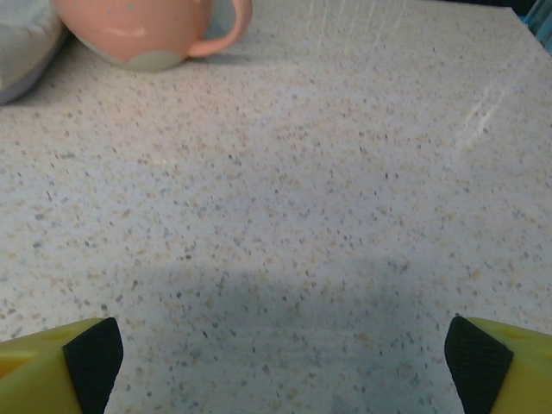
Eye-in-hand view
How far to go forward till I'm level with the pink mug located at column 147, row 30? Report lengths in centimetres. Roughly is fine. Format: JSON
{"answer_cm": 17}
From the wrist camera's point of view, how high or low is the pink mug located at column 147, row 30 relative to the gripper's aim? Report lengths in centimetres. Roughly is fine. Format: JSON Positive means down.
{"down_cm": -8}
Give the horizontal offset in the image from the fingertips to the pink mug located at column 147, row 30. Report lengths in centimetres. Roughly is fine. Format: JSON Positive means left.
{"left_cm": 8}
